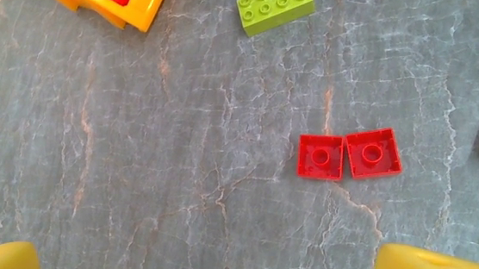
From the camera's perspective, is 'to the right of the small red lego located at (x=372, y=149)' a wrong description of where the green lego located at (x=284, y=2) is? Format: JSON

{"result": "yes"}

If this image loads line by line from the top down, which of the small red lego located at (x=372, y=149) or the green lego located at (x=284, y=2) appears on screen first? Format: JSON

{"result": "the green lego"}

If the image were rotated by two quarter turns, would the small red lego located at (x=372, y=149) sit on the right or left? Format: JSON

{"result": "left"}

